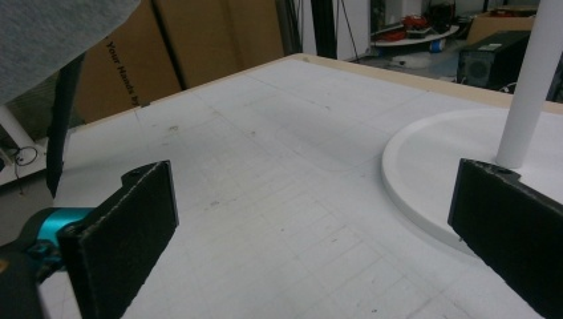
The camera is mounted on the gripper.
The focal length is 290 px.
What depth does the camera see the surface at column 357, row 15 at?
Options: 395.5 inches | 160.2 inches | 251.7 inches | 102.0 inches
102.0 inches
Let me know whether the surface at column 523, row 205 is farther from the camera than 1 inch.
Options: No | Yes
Yes
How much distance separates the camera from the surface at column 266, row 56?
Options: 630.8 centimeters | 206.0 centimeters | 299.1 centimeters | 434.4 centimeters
206.0 centimeters
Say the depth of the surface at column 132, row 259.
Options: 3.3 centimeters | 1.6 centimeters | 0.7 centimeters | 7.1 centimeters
7.1 centimeters
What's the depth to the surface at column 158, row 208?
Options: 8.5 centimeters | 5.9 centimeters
8.5 centimeters
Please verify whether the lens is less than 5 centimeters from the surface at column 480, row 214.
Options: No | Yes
No
